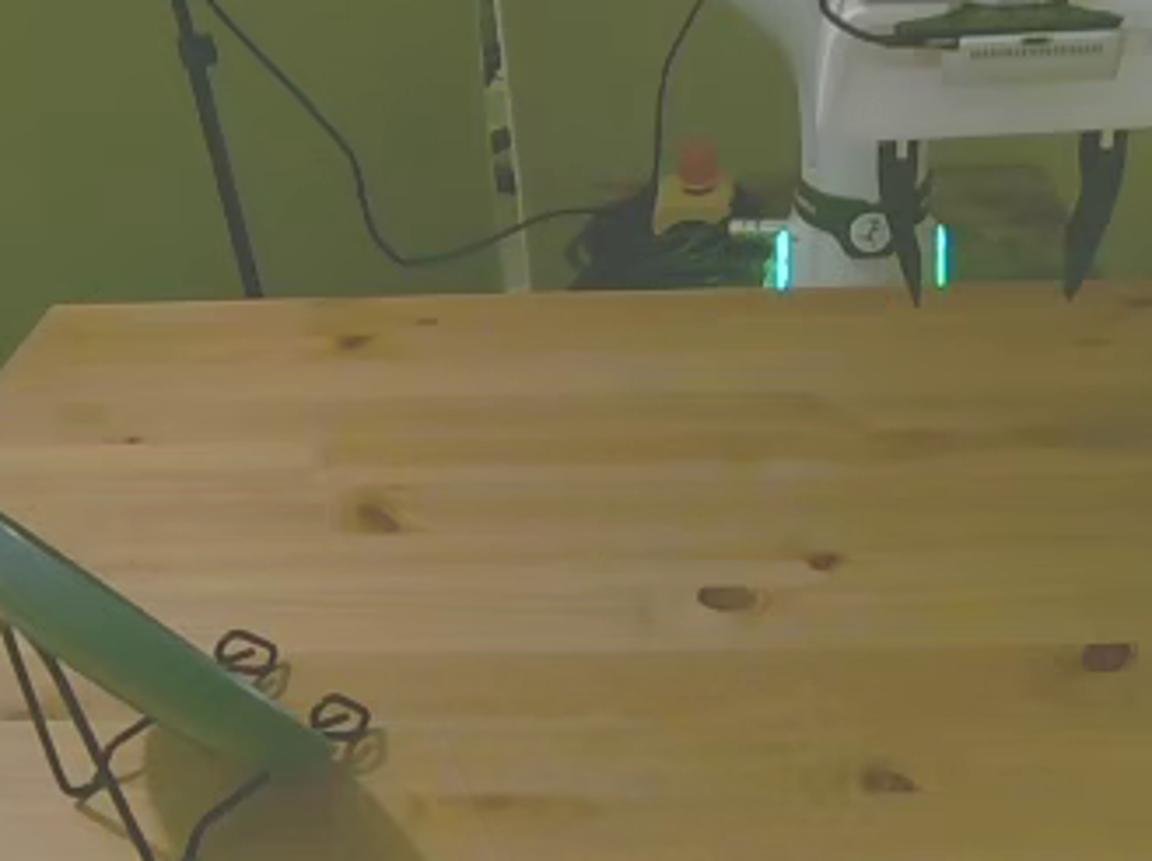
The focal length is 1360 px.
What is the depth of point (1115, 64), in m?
0.69
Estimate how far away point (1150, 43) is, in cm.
68.7
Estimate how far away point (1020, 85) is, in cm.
69.7
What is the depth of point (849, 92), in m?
0.70
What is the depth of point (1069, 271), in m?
0.77
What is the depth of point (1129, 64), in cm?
69.0
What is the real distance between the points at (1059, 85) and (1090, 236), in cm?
9.0
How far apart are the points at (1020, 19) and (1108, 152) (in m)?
0.10
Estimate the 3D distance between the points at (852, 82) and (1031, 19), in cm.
9.2
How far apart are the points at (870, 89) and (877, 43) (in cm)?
2.3
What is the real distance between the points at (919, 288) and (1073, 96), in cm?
13.1
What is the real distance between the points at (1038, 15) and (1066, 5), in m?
0.02
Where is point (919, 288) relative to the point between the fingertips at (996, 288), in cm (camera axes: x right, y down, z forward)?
-4.6, 0.1, -1.1
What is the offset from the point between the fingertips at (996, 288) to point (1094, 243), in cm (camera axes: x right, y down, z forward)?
4.7, -2.3, -2.6
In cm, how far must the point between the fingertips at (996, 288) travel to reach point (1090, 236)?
5.9
